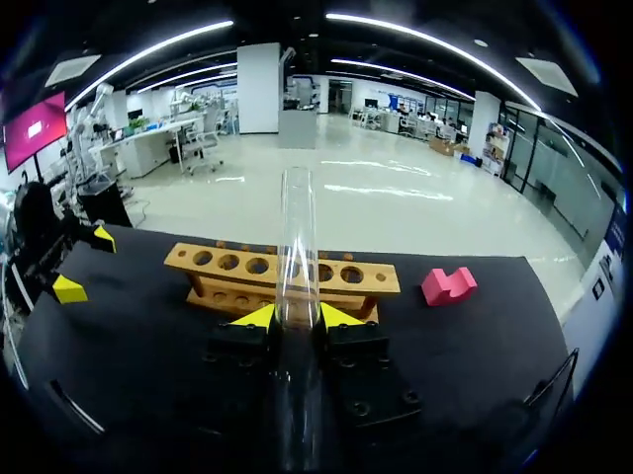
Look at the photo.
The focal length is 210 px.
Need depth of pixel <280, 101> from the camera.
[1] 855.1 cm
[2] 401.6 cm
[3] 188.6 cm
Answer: 2
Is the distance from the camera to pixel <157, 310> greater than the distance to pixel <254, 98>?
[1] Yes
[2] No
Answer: 2
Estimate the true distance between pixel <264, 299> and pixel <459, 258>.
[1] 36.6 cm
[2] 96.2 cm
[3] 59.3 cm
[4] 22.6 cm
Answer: 1
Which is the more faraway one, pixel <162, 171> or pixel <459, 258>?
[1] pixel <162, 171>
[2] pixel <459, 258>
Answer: 1
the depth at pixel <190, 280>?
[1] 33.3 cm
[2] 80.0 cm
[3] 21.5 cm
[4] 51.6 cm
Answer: 3
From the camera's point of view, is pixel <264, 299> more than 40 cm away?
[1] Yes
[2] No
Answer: 2
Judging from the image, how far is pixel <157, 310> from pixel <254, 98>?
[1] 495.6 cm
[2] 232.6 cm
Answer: 1
